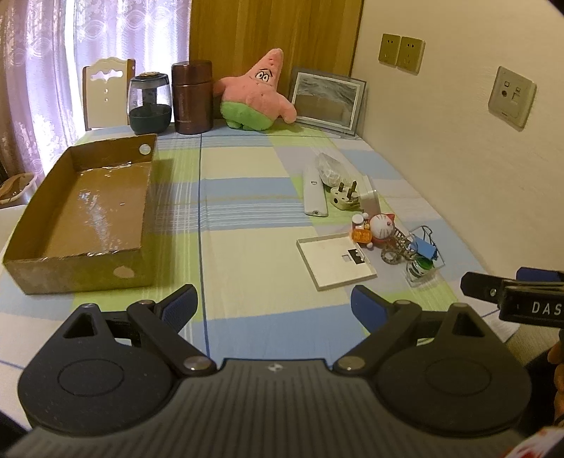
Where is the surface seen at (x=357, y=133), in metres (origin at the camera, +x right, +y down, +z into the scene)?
(0.258, -0.280, 0.755)

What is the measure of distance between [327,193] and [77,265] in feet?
1.37

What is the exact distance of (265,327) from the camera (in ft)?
0.89

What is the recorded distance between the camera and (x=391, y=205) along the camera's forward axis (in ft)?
1.56

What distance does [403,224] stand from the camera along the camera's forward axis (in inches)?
17.07

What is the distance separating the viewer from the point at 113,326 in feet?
0.26

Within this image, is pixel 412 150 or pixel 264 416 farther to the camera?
pixel 412 150

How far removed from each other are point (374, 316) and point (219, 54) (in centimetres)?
74.5

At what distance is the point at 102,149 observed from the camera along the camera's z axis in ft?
1.50

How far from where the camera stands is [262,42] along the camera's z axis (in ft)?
2.02

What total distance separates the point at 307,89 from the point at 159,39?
1.09 m

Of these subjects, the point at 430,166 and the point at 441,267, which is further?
the point at 430,166

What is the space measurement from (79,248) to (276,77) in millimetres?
618

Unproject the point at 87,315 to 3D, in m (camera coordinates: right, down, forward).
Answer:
(-0.068, 0.033, 0.074)

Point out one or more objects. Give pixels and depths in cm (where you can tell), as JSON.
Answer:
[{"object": "brown cylindrical canister", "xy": [192, 97], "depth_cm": 58.8}, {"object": "empty brown cardboard tray", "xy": [32, 268]}, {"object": "checked tabletop", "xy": [247, 254], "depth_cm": 35.1}, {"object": "pink star-shaped plush toy", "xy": [259, 93], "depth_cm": 60.5}]

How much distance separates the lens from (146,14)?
1001mm

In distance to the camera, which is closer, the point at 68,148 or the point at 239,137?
the point at 68,148

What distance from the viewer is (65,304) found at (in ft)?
0.79
